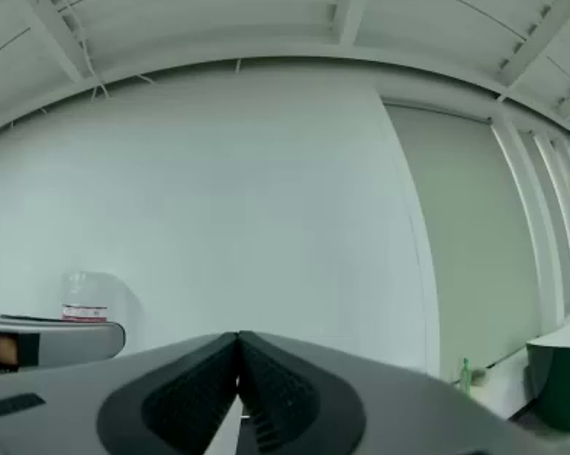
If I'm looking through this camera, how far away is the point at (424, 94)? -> From the lens, the point at (424, 94) is about 162.9 centimeters away.
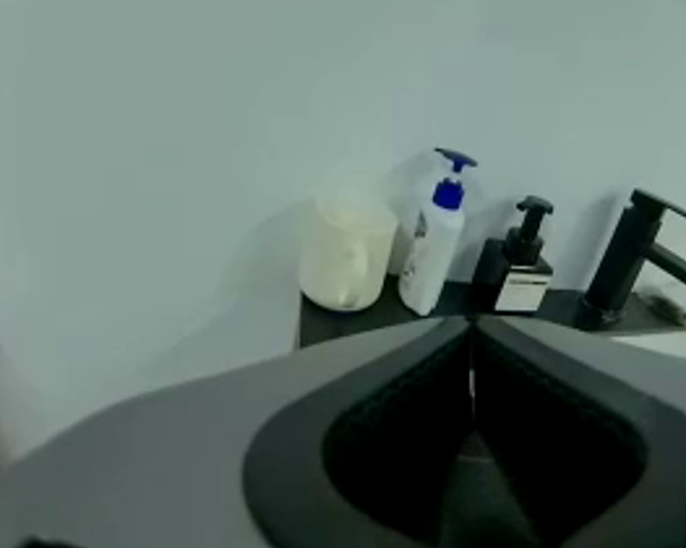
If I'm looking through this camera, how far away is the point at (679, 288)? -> From the lens, the point at (679, 288) is about 56.2 centimeters away.
